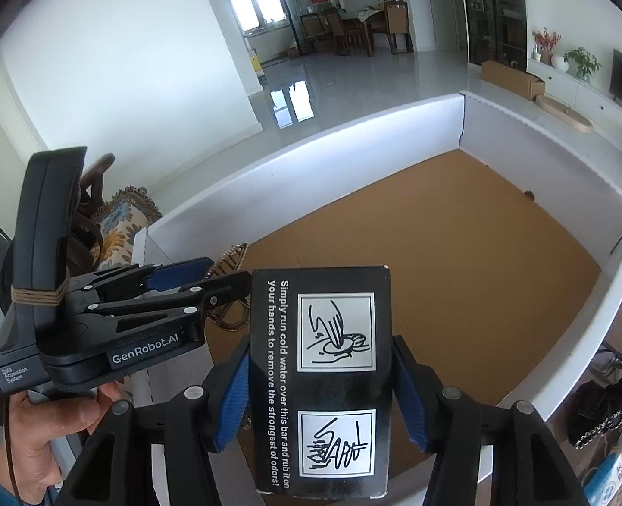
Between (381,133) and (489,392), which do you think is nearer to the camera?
(489,392)

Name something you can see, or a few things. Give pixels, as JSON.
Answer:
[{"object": "black pouch", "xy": [609, 401]}, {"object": "blue-and-white pack", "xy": [617, 468]}]

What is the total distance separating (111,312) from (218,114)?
1.80 metres

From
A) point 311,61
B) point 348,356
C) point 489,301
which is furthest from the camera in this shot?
point 311,61

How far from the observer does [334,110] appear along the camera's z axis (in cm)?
185.7

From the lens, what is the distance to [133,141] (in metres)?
1.33

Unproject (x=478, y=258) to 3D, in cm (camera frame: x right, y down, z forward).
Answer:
(16.2, 0.2, 22.1)

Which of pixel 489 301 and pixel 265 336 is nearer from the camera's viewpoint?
pixel 265 336

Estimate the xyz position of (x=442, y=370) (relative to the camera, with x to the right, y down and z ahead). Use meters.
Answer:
(0.102, 0.090, 0.172)

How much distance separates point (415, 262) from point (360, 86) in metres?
2.52

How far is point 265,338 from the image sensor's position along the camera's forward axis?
0.348ft

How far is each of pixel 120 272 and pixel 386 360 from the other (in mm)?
178

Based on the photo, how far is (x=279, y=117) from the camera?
1.95m

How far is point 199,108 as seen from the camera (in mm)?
1437

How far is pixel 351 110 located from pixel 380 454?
2.10 metres

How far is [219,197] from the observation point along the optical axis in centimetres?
24.9

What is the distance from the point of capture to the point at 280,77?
3.03 metres

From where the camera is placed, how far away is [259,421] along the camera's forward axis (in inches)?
3.69
